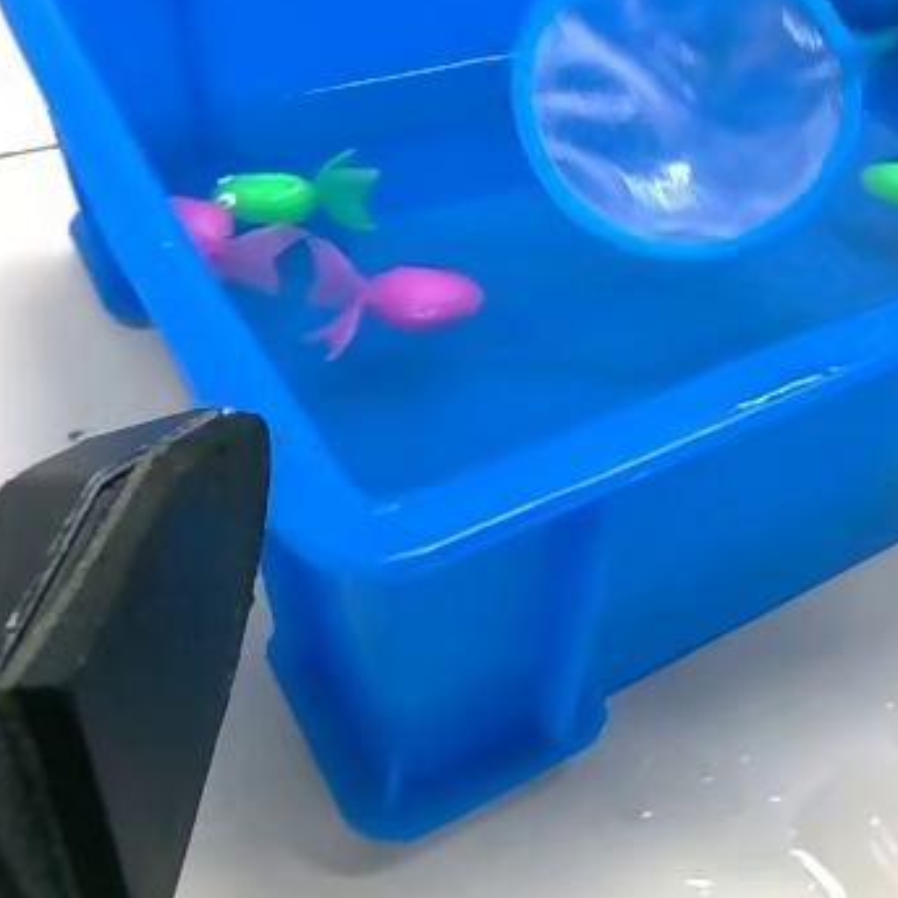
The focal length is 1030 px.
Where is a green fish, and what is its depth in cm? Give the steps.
Position in the image: (297, 195)
Endpoints: (219, 180), (368, 191)
Size in pixels = √((368 - 219)² + (191 - 180)²) = 149 px
True size ≈ 3.5 cm
Depth = focal length · true size / size in pixels = 1030 · 3.5 / 149 = 24.2 cm
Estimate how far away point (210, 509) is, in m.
0.08
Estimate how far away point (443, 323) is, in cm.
23.0
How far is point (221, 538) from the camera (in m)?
0.08
